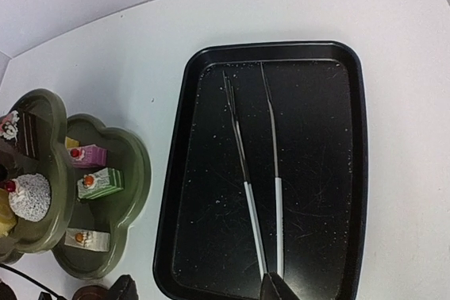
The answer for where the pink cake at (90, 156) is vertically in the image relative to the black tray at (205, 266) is up.
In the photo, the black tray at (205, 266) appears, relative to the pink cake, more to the right.
